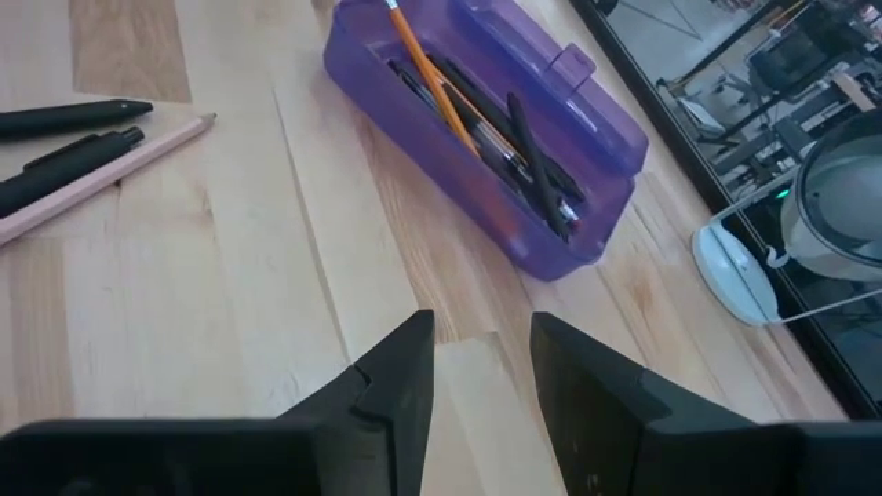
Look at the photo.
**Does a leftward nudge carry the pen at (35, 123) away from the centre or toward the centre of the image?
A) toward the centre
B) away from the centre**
B

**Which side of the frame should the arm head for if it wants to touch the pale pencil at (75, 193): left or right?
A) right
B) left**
B

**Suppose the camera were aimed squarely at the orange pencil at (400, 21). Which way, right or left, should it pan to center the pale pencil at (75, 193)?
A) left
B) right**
A

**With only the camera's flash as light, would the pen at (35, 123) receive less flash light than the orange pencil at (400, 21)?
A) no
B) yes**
A

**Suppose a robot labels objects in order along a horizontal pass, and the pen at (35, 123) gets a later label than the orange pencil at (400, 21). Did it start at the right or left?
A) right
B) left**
A

